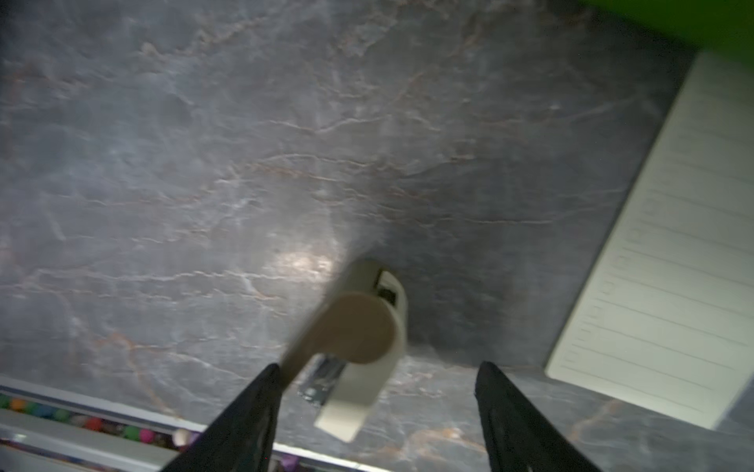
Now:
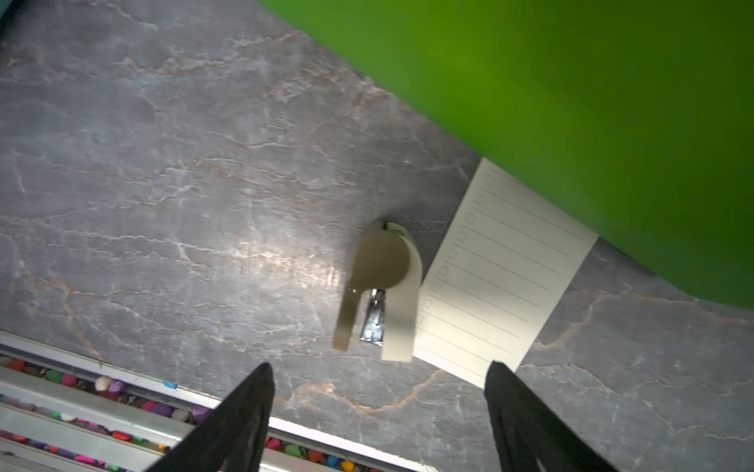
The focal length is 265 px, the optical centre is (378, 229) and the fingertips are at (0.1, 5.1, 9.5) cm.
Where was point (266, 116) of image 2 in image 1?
[336, 82]
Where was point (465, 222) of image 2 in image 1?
[657, 184]
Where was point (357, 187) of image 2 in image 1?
[477, 161]
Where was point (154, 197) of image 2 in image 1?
[205, 221]
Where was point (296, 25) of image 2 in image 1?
out of view
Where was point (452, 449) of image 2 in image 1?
out of view
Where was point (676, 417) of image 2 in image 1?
out of view
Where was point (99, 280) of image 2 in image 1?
[159, 329]
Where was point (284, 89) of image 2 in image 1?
[358, 37]
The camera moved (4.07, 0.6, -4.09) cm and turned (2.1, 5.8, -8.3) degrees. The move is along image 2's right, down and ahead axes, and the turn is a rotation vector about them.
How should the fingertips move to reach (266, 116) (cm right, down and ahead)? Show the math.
In image 1: (336, 82)
Lens distortion: small
Without the rotation = (336, 82) rotated by (-2.1, -5.8, 8.3) degrees = (330, 86)
Shift in x = 330 - 266 = 64 px
Pixels from centre = 330 - 378 = -48 px
Depth = (focal length × move right - pixels from centre × move ahead) / shift = (265 × 4.07 - (-48) × (-4.09)) / 64 = (1078.55 - 196.32) / 64 = 882.23 / 64 = 13.8 cm
Right of the camera ≈ -5.9 cm
Down from the camera ≈ -5.5 cm
Offset = (right, down, depth) - fingertips = (-5.9, -5.5, 13.8) - (0.1, 5.1, 9.5) = (-6.0, -10.6, 4.3) cm
Would closing now pinch that exact spot? no
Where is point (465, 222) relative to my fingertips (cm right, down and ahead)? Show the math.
In image 1: (657, 184)
Lens distortion: small
Without the rotation = (657, 184) rotated by (-2.1, -5.8, 8.3) degrees = (608, 233)
Shift in x = 608 - 465 = 143 px
Pixels from centre = 608 - 378 = 230 px
Depth = (focal length × move right - pixels from centre × move ahead) / shift = (265 × 4.07 - 230 × (-4.09)) / 143 = (1078.55 - (-940.7)) / 143 = 2019.25 / 143 = 14.1 cm
Right of the camera = (x - centre x) × depth / focal length = (465 - 378) × 14.1 / 265 = 4.6 cm
Down from the camera = (y - centre y) × depth / focal length = (222 - 229) × 14.1 / 265 = -0.4 cm
Offset = (right, down, depth) - fingertips = (4.6, -0.4, 14.1) - (0.1, 5.1, 9.5) = (4.5, -5.5, 4.6) cm
Would closing now pinch that exact spot? no
